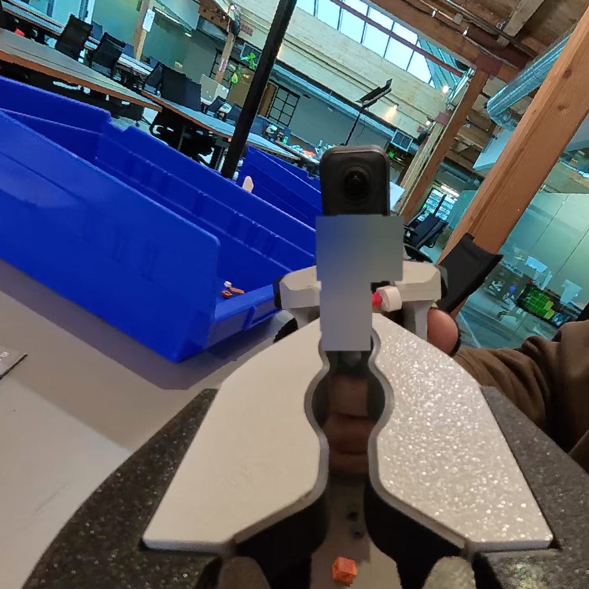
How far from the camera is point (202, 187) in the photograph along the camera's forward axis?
494mm

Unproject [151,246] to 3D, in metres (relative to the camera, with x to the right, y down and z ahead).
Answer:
(-0.089, -0.027, 0.289)

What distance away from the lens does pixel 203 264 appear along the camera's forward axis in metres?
0.275

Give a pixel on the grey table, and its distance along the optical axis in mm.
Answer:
[19, 470], 191 mm

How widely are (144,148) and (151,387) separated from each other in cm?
32.6

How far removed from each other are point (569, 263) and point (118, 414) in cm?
462.8

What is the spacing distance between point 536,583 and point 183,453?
0.208 feet

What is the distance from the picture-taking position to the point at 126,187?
0.927 ft

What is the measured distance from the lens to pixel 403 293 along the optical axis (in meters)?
0.143

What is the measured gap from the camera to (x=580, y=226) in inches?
154.31

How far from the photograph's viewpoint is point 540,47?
15.763 ft

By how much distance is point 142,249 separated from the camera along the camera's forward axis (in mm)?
292

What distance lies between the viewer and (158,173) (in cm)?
50.7

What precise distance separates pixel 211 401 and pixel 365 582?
0.174 metres

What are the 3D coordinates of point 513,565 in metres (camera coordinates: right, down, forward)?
(0.032, 0.040, 0.051)
